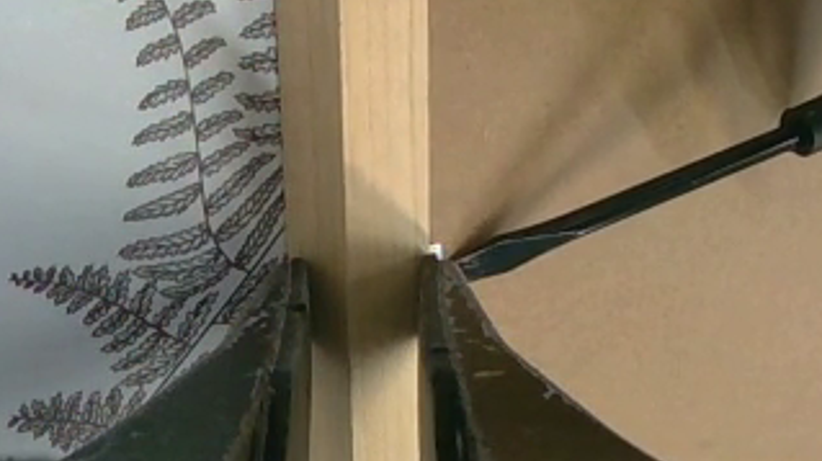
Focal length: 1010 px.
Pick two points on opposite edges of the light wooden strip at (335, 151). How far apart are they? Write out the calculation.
True size ~ 2.0 cm
Opposite edges: (286, 152), (426, 151)
Apparent size = sqrt((426 - 286)**2 + (152 - 151)**2) = 140 px
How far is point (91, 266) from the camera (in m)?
0.132
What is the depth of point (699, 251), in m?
0.209
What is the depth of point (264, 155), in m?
0.145
